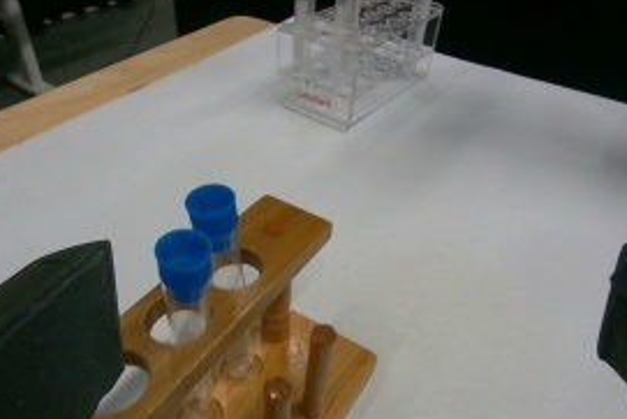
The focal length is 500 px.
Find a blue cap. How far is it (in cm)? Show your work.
Pixel: (183, 248)
Endpoints: (183, 230), (183, 302)
Apparent span = 302 - 230 = 72 px
True span ≈ 2.1 cm
Distance = focal length × true span / apparent span = 500 × 2.1 / 72 = 14.6 cm
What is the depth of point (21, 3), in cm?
200.6
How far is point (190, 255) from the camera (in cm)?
14.8
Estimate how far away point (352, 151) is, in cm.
41.5
